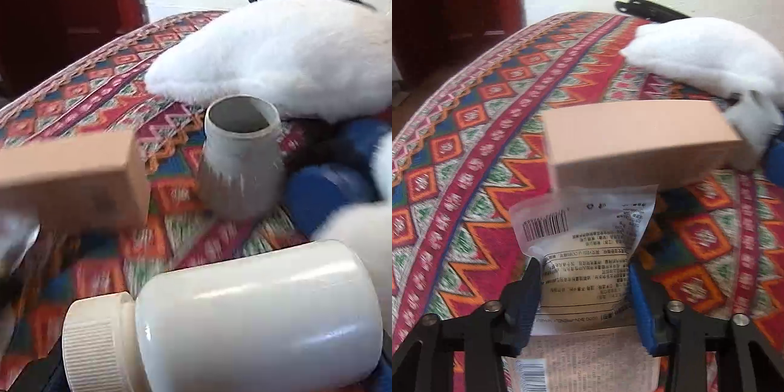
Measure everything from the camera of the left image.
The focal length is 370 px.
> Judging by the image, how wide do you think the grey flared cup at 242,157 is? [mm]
52 mm
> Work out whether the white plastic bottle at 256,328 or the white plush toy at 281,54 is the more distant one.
the white plush toy
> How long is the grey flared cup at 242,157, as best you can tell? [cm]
8.2 cm
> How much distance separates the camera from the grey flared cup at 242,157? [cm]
21.8 cm
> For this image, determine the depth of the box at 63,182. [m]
0.212 m
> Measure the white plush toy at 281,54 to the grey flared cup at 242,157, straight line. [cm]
8.9 cm
